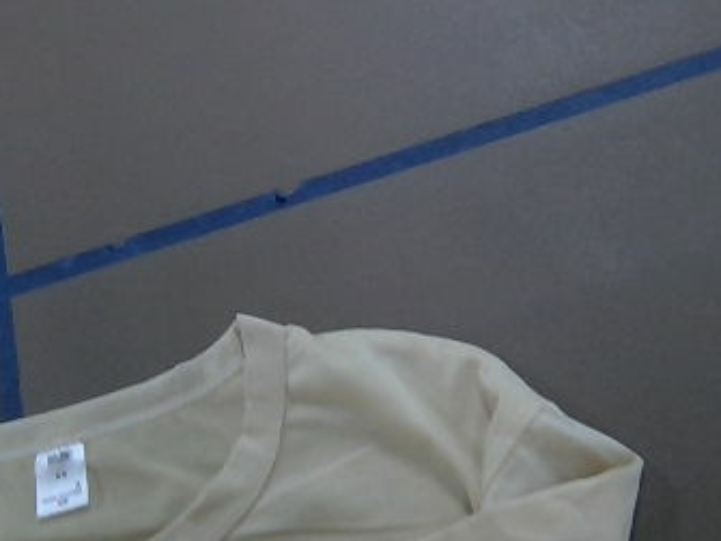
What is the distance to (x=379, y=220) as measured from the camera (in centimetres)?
41.4

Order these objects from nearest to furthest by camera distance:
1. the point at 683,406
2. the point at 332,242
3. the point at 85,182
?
the point at 683,406, the point at 332,242, the point at 85,182

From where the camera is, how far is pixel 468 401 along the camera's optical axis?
37.7cm

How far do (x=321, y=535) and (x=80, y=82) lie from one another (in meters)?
0.24

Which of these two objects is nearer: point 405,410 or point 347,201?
point 405,410

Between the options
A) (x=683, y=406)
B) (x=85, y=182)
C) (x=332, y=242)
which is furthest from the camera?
(x=85, y=182)

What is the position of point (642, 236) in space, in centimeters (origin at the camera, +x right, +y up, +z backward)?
(11.2, 1.4, -39.0)

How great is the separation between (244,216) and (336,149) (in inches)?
1.93

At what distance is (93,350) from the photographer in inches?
16.37

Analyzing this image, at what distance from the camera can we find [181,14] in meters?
0.47

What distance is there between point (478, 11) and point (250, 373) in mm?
190

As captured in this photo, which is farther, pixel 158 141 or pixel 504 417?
pixel 158 141

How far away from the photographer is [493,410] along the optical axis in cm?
37.3

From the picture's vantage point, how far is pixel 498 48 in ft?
1.43

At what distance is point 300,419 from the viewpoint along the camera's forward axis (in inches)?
15.20

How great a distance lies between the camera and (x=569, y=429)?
1.196 ft

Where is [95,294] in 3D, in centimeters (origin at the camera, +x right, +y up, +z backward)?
(-11.1, -1.0, -42.6)

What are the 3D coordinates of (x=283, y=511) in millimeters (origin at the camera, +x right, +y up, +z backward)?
(-29, -90, -374)

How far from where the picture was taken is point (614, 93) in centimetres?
41.6

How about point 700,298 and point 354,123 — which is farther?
point 354,123

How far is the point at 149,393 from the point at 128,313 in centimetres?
3.8

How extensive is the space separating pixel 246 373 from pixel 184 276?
0.05 m

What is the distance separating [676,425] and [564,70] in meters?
0.16
